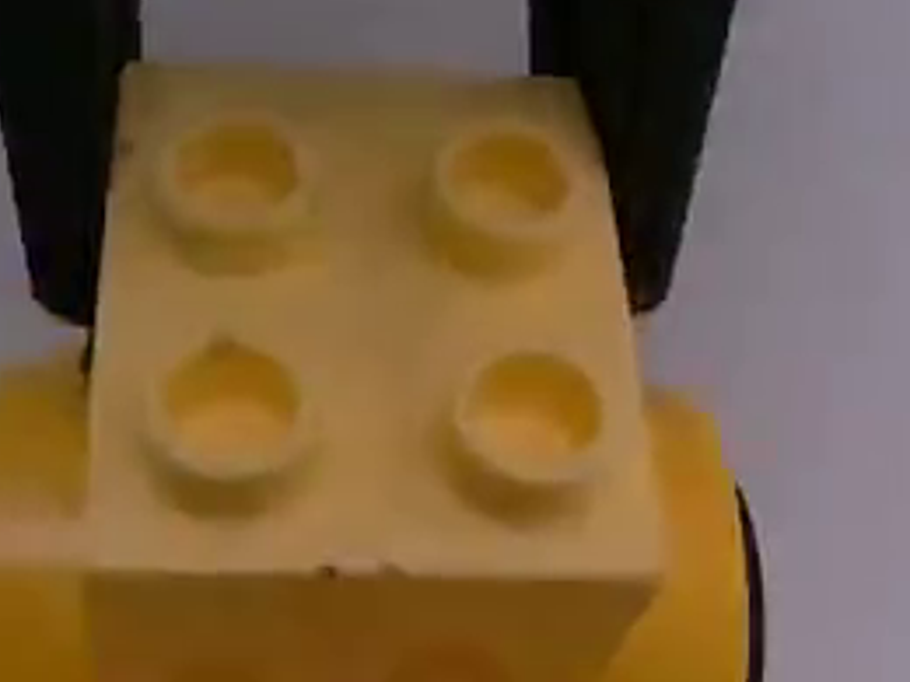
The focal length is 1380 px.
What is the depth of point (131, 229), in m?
0.085
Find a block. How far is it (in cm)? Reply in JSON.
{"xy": [372, 480], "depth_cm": 7.8}
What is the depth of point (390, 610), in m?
0.078
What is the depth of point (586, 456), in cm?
7.7
